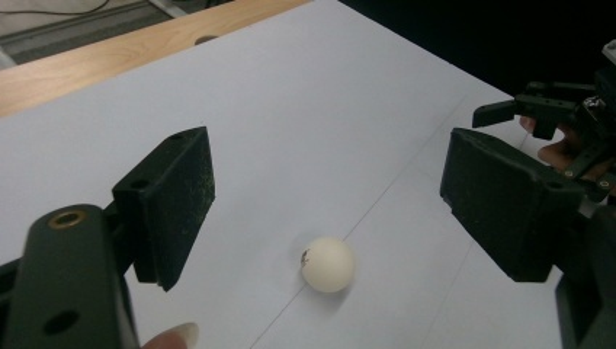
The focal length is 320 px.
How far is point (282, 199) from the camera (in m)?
0.286
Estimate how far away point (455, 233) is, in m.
0.298
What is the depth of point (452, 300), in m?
0.256
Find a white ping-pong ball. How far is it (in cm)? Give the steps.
Position in the image: (327, 258)
Edge pixels: (327, 237), (327, 291)
Apparent size = 291 − 237 = 54 px
Physical size ≈ 3.7 cm
Depth = focal length × physical size / apparent size = 320 × 3.7 / 54 = 21.9 cm
